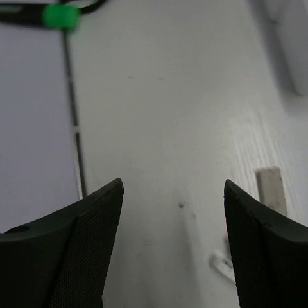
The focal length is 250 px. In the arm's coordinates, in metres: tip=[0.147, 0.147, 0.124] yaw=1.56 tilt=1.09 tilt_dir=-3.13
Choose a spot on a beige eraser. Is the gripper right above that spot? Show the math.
Beige eraser: at (271, 189)
Spot straight below the gripper: (182, 195)
Gap right in the picture ~ 0.089 m
Gap up in the picture ~ 0.006 m
Picture right, in the arm's axes = (cos(yaw), sin(yaw)) = (cos(1.56), sin(1.56)) = (0.011, 1.000)
Picture up, in the arm's axes = (-sin(yaw), cos(yaw)) = (-1.000, 0.011)
Move = gap right * picture right + gap up * picture up = 0.089 * (0.011, 1.000) + 0.006 * (-1.000, 0.011) = (-0.005, 0.089) m
New position = tip + move = (0.147, 0.147) + (-0.005, 0.089) = (0.142, 0.236) m
Length of the move = sqrt((-0.005)**2 + 0.089**2) = 0.089 m
Lined up (within 0.02 m)? 0.089 >= 0.02, so no
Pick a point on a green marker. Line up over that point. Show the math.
Green marker: at (42, 14)
Spot straight below the gripper: (182, 195)
Gap right in the picture ~ -0.164 m
Gap up in the picture ~ 0.206 m
Picture right, in the arm's axes = (cos(yaw), sin(yaw)) = (cos(1.56), sin(1.56)) = (0.011, 1.000)
Picture up, in the arm's axes = (-sin(yaw), cos(yaw)) = (-1.000, 0.011)
Move = gap right * picture right + gap up * picture up = -0.164 * (0.011, 1.000) + 0.206 * (-1.000, 0.011) = (-0.208, -0.162) m
New position = tip + move = (0.147, 0.147) + (-0.208, -0.162) = (-0.061, -0.015) m
Length of the move = sqrt((-0.208)**2 + (-0.162)**2) = 0.264 m
Lined up to begin with (within 0.02 m)? 0.264 >= 0.02, so no
